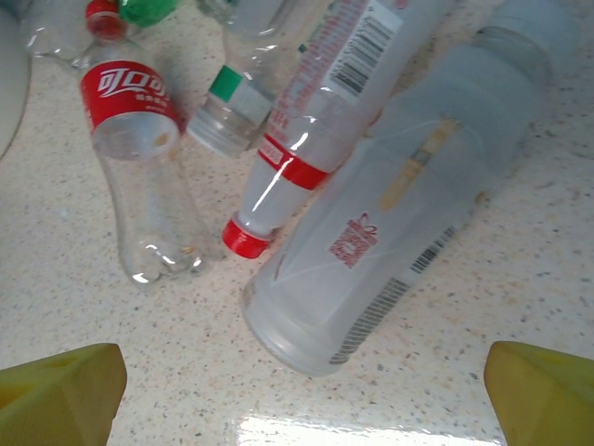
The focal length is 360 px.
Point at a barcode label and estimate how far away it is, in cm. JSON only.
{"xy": [347, 78], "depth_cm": 18.3}
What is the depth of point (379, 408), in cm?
21.1
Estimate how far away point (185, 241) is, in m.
0.237
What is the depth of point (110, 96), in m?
0.250
